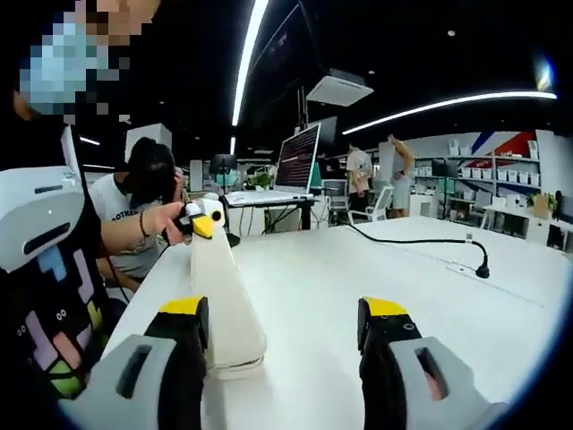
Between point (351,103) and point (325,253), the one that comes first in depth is point (325,253).
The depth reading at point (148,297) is 0.212m.
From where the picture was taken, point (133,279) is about 0.531m away.
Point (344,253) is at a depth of 0.405m.
